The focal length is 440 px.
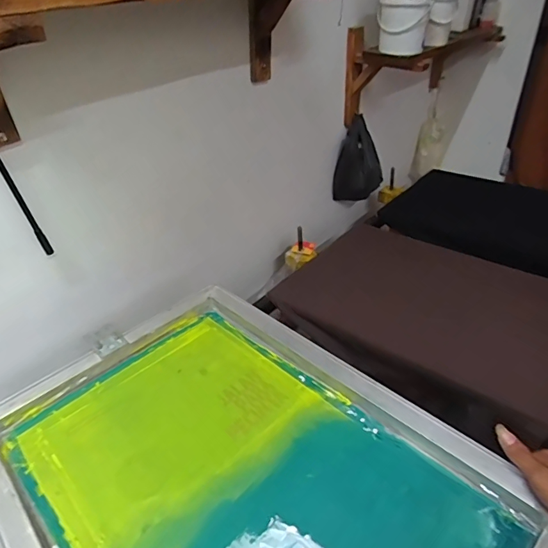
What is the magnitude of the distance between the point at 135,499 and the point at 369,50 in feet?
3.562

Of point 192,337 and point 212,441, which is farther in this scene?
point 192,337

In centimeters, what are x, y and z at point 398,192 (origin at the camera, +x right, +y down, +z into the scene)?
(39.8, -26.1, 140.5)

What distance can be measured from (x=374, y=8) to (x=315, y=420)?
3.110 feet

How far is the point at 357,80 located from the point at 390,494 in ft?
3.328

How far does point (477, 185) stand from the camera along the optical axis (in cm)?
139.8

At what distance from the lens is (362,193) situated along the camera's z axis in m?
1.378

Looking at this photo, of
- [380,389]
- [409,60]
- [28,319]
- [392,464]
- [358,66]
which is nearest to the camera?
[392,464]

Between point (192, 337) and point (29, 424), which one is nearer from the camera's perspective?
point (29, 424)

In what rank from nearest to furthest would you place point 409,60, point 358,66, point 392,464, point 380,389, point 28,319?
point 392,464, point 380,389, point 28,319, point 409,60, point 358,66

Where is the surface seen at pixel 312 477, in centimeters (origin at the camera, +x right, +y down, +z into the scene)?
(4.8, 25.5, 55.0)

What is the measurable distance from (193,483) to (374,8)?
106.6 centimetres

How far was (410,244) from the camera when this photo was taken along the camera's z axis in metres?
1.160

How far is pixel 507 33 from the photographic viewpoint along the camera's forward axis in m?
1.294

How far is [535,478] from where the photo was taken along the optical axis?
1.528 feet

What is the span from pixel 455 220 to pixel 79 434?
1.346 meters

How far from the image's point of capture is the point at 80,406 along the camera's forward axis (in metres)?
0.671

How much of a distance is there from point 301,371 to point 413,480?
0.221 m

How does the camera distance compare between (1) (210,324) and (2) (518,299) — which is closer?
(1) (210,324)

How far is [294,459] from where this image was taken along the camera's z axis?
22.50 inches

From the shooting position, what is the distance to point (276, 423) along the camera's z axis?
0.620 m

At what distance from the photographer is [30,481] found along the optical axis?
573mm

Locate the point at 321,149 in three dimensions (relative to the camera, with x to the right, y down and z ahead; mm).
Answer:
(135, -352, 1243)
